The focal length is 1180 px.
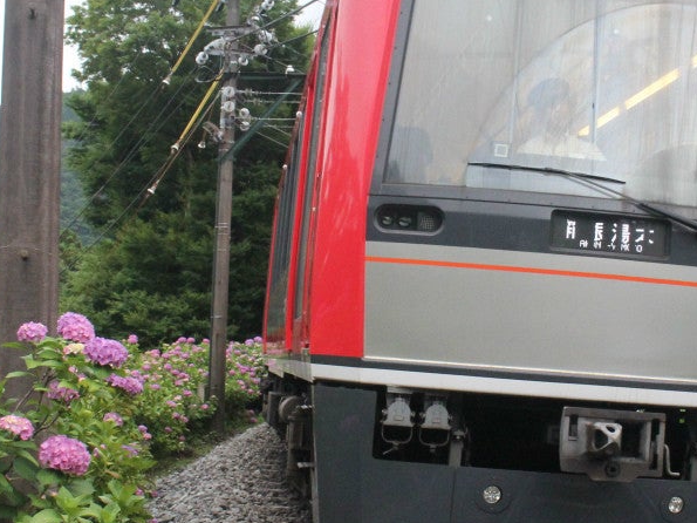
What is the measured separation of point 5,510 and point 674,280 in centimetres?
266

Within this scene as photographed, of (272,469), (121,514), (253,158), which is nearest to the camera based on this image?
(121,514)

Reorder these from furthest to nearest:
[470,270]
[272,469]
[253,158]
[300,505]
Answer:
[253,158], [272,469], [300,505], [470,270]

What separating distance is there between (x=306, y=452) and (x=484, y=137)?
2.16 meters

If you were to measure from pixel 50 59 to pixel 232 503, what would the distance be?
4.67 m

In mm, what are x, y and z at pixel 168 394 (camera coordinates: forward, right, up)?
(15578, -2336, -1730)

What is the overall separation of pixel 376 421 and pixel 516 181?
108 centimetres

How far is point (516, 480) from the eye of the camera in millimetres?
4518

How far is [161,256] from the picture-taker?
35.0 meters

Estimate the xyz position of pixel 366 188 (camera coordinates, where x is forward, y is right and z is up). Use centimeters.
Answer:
(449, 7, 28)

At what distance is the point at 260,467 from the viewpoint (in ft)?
38.4

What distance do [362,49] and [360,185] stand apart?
0.57 m

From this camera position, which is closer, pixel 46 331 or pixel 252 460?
pixel 46 331

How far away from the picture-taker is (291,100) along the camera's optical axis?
3411 cm

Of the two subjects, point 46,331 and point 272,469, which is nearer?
point 46,331

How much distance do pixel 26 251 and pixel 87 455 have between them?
944 millimetres

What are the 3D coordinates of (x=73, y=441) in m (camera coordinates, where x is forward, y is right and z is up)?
(4.43, -1.01, -0.66)

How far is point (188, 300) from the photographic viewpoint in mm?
34635

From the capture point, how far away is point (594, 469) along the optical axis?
440 cm

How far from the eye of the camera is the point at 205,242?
34742 millimetres

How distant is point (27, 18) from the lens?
4.89m

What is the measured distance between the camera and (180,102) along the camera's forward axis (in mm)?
37391
